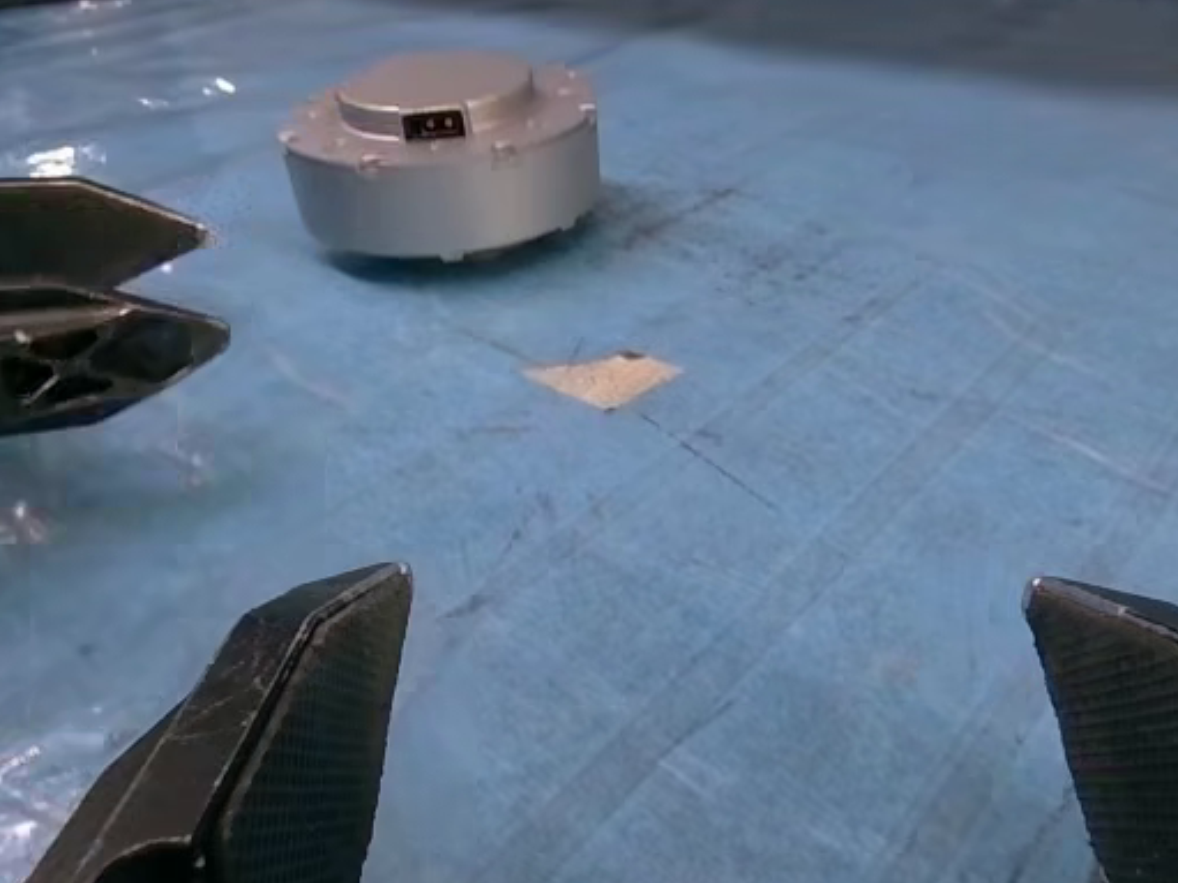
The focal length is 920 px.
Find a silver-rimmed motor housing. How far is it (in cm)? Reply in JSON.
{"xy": [443, 155], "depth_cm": 24.0}
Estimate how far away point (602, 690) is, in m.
0.14
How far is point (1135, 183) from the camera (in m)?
0.28
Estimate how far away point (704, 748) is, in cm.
13.0
